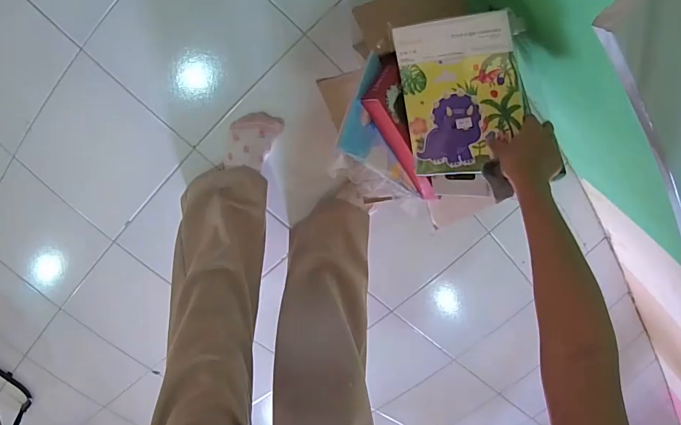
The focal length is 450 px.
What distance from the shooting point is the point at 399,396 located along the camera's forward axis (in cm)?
126.2

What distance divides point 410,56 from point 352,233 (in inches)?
15.93

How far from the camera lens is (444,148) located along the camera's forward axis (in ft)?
1.936

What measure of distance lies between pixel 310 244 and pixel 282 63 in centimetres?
34.2

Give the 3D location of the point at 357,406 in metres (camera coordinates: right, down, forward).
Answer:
(0.026, 0.260, 0.558)

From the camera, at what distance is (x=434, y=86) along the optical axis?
1.848 feet

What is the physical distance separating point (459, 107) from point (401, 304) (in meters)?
0.647

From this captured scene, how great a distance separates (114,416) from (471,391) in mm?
1154

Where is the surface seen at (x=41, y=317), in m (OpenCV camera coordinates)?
(-0.799, 0.298, 0.986)

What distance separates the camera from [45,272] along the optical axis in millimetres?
923

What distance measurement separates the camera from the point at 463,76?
540 millimetres

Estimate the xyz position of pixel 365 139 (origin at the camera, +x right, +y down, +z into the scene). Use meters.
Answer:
(0.035, -0.100, 0.608)

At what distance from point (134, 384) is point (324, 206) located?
0.808 metres

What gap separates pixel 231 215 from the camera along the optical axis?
2.461ft

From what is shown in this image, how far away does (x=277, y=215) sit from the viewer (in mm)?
899

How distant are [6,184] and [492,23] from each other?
101.0 centimetres

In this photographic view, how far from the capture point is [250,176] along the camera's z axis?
817 millimetres

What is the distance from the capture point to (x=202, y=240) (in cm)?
72.2
